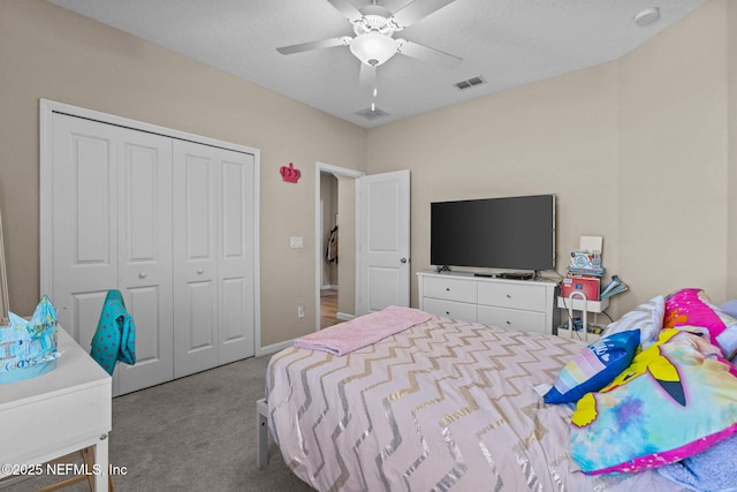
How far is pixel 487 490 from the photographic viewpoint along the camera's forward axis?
1.07 m

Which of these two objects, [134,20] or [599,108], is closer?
[134,20]

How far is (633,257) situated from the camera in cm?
285

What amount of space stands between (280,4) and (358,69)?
1.02 metres

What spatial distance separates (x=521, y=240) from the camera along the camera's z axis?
3.43 m

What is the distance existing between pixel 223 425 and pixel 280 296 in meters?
1.66

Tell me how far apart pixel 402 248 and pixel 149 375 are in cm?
280

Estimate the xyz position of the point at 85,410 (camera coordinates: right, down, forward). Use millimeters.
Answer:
(-880, 513, 1098)

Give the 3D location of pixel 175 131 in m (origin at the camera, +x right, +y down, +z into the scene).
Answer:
(-1.60, -0.95, 2.93)

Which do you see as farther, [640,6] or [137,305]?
[137,305]

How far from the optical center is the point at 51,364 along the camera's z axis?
3.93ft

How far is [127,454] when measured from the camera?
1942 millimetres

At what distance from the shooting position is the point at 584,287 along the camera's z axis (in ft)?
9.66

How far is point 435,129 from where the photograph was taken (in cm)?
416

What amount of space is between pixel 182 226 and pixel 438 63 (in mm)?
2383

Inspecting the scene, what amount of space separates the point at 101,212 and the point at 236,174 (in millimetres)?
1146

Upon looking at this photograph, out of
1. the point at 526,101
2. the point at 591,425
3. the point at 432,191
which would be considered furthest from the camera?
the point at 432,191

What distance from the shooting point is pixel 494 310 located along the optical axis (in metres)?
3.38

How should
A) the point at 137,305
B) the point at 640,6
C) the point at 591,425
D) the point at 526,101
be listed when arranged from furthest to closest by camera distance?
the point at 526,101
the point at 137,305
the point at 640,6
the point at 591,425

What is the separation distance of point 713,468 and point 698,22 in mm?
2796

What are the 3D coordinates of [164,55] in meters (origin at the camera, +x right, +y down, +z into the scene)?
(-1.66, -1.54, 2.86)

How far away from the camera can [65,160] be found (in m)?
2.39

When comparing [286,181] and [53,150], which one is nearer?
[53,150]
